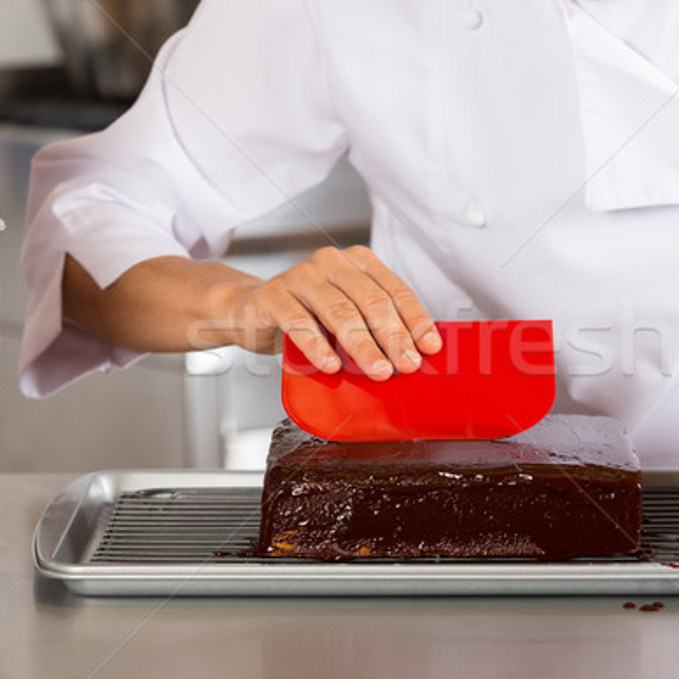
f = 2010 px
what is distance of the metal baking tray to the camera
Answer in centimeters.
102.5
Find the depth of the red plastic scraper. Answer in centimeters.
102.8
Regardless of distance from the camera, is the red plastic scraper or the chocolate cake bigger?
chocolate cake
